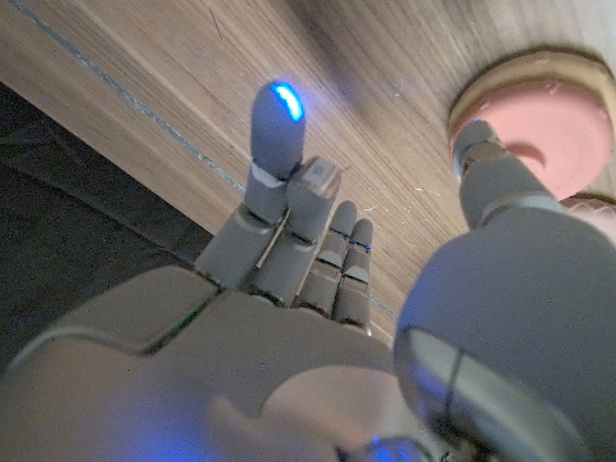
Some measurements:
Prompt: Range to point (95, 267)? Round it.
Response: 22 inches

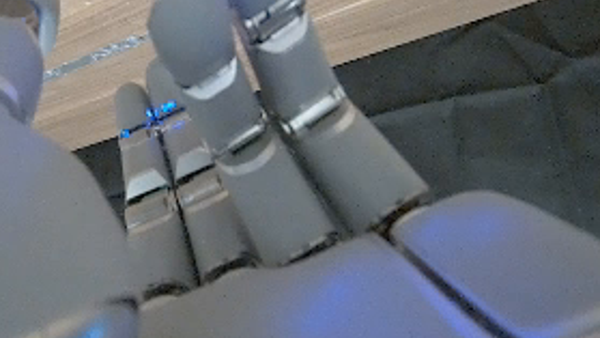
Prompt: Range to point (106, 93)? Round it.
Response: 19 inches

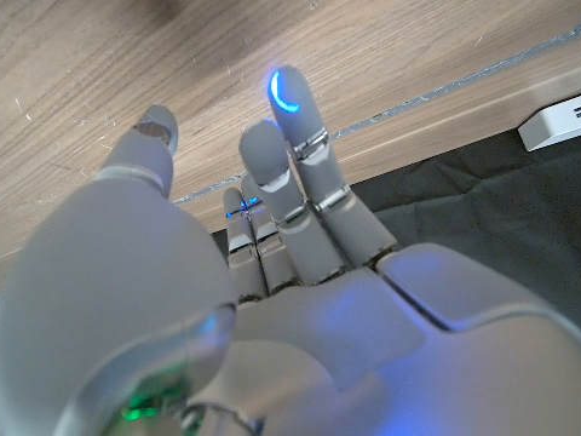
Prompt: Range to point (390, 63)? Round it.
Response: 10 inches

